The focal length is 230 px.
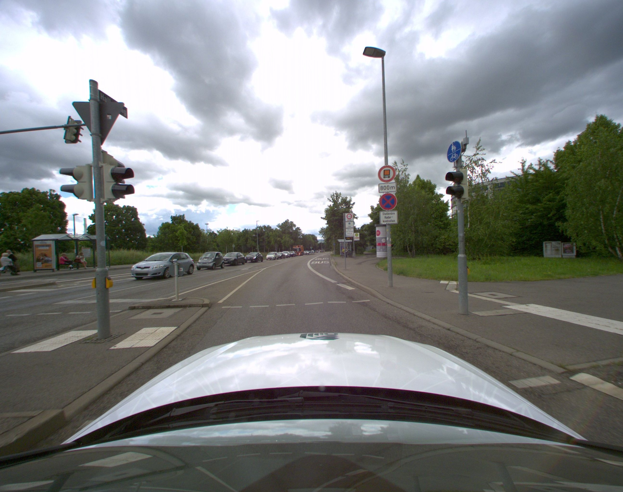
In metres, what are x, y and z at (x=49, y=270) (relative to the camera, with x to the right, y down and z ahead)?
(-19.23, 1.87, 16.80)

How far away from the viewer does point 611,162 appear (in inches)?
515

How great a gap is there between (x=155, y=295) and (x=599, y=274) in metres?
18.2

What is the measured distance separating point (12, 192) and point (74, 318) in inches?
1462

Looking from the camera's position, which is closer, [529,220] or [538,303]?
[538,303]

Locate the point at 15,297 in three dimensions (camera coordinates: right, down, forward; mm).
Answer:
(-11095, 1929, 8621)

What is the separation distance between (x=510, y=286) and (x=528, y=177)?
2210 centimetres

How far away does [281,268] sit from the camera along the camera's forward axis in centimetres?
2000

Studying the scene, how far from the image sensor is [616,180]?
1276 cm

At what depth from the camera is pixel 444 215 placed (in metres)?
32.4

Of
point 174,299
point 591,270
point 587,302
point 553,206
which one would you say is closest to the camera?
point 587,302

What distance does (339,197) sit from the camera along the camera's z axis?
42782 millimetres

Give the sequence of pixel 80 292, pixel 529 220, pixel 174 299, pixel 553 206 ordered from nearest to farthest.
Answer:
pixel 174 299, pixel 80 292, pixel 553 206, pixel 529 220

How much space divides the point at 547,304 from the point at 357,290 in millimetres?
4970

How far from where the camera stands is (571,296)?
6516mm

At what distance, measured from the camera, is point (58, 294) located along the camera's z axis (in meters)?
9.05

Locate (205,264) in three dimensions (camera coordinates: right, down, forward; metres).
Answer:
(-9.42, 1.66, 19.85)

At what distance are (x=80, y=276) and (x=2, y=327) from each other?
43.6 ft

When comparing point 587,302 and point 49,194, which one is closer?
point 587,302

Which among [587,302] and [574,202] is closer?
[587,302]

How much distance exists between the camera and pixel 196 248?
48.5 metres

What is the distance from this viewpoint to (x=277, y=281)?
11.5 meters

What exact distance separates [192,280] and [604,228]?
23568mm
